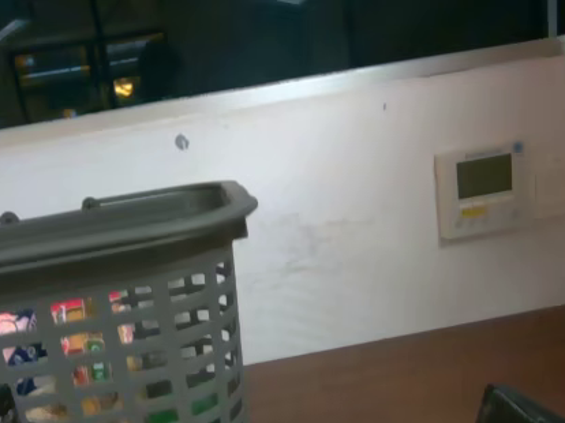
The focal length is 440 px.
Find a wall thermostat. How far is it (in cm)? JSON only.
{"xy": [483, 198], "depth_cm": 63.1}
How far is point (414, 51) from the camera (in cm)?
63.8
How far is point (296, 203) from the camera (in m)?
0.61
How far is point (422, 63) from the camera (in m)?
0.59
